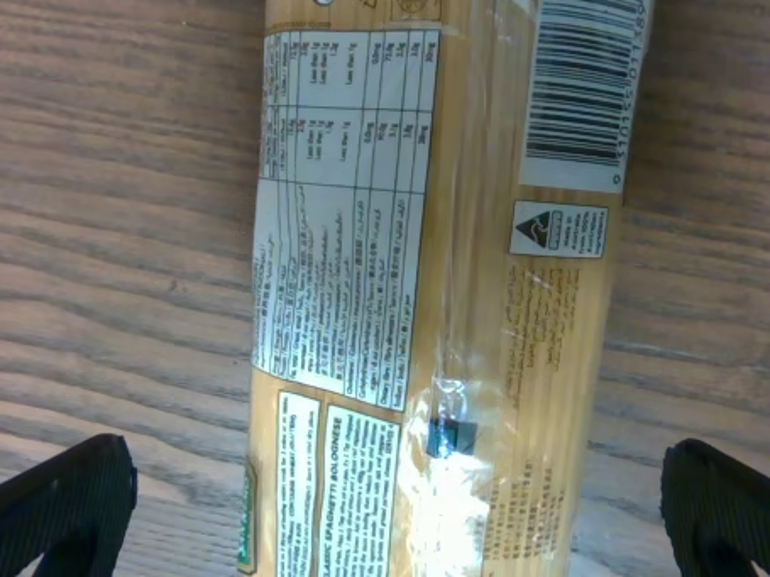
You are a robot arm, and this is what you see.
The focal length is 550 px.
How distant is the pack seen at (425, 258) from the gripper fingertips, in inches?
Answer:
From the end effector fingertips to the pack seen at (425, 258) it is 1.7 in.
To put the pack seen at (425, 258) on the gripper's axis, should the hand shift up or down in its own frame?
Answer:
To aim directly at the pack seen at (425, 258), the end effector must shift, in its own frame, up.
